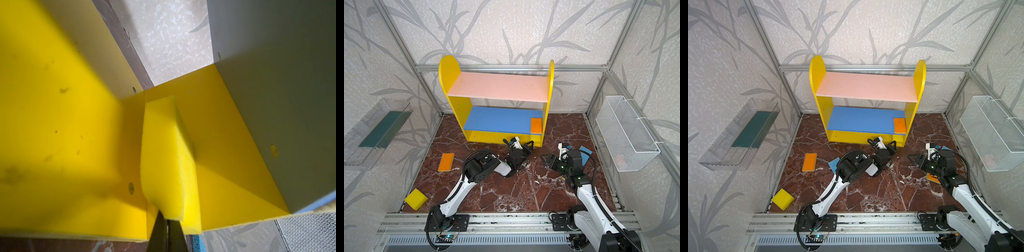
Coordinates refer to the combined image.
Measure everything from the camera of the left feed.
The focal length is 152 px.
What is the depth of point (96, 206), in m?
0.09
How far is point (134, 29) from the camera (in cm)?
32.9
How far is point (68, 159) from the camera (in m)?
0.09
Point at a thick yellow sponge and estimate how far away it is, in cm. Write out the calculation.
Pixel: (166, 159)
Endpoints: (158, 99), (173, 220)
Size in pixels = sqrt((173 - 158)^2 + (220 - 99)^2) = 122 px
True size ≈ 7.6 cm
Depth = focal length * true size / size in pixels = 152 * 7.6 / 122 = 9.5 cm
